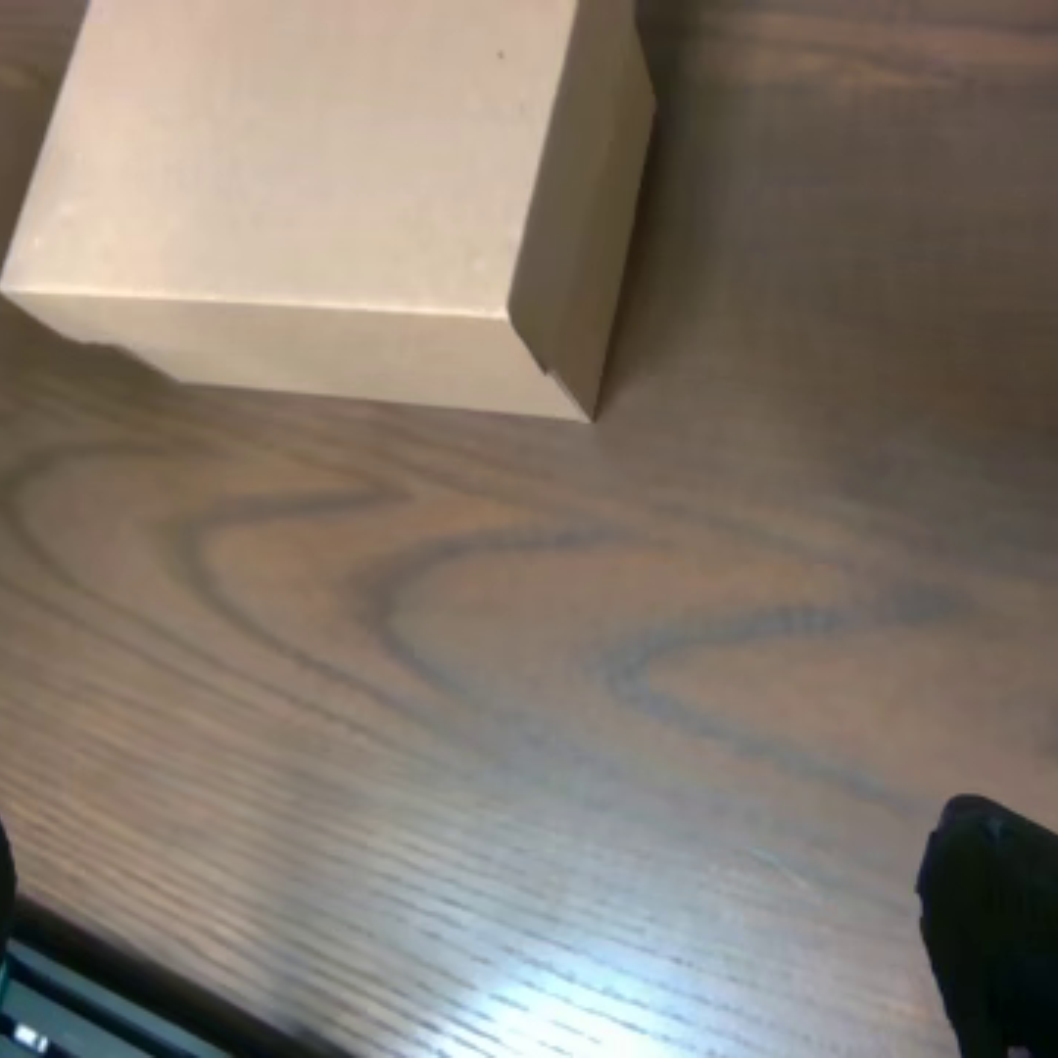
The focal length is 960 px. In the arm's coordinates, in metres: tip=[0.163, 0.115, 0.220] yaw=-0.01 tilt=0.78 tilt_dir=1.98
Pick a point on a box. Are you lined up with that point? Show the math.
Box: at (333, 201)
Going straight down, the gripper lands at: (730, 813)
Error right in the picture ≈ -0.092 m
Error up in the picture ≈ 0.178 m
Picture right, in the arm's axes = (cos(yaw), sin(yaw)) = (cos(-0.01), sin(-0.01)) = (1.000, -0.010)
Picture up, in the arm's axes = (-sin(yaw), cos(yaw)) = (0.010, 1.000)
Move = error right × picture right + error up × picture up = -0.092 × (1.000, -0.010) + 0.178 × (0.010, 1.000) = (-0.090, 0.179) m
Target = tip + move = (0.163, 0.115) + (-0.090, 0.179) = (0.073, 0.294) m
Length of the move = √((-0.090)² + 0.179²) = 0.200 m
Lined up (within 0.02 m)? 0.200 ≥ 0.02, so no
